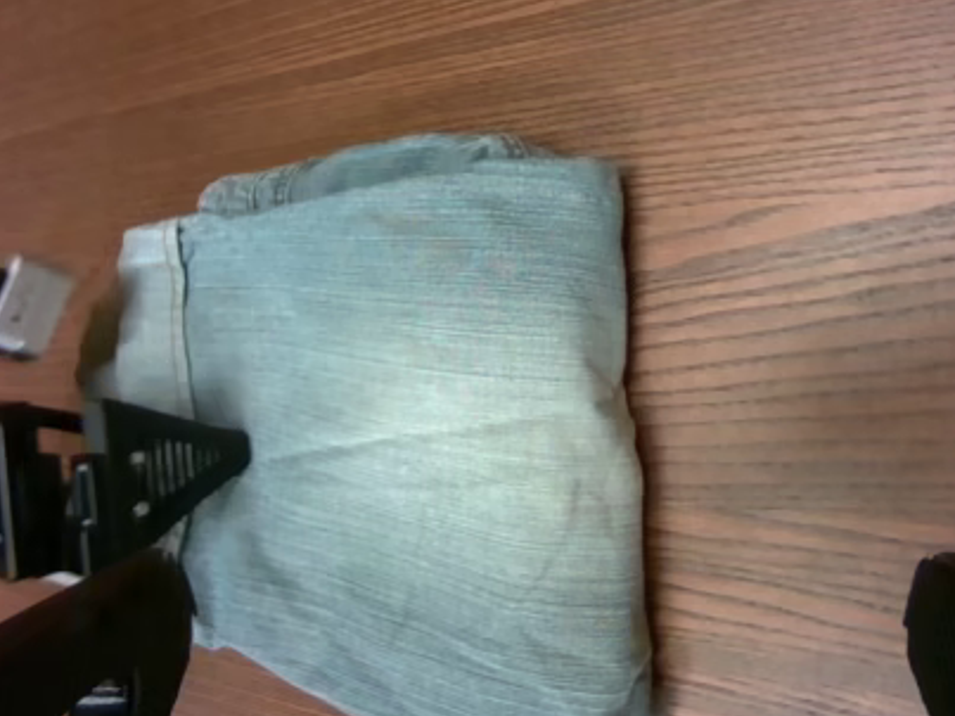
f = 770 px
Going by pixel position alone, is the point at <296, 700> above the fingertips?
no

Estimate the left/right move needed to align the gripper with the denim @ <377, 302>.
7.8 centimetres to the left

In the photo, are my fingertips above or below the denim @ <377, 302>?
below

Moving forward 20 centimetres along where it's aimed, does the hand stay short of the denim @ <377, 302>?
yes

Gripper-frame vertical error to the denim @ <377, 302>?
6.8 centimetres down

